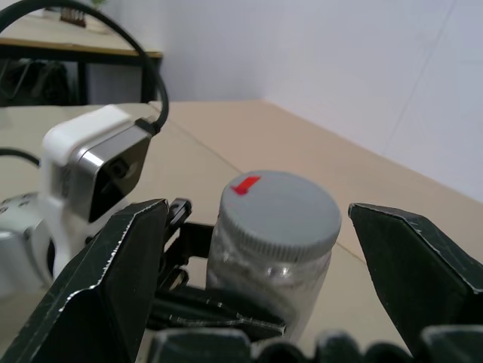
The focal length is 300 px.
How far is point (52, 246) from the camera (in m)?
0.171
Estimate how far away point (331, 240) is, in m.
0.118
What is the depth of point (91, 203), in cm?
13.7
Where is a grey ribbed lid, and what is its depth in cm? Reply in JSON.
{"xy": [281, 209], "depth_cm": 12.5}
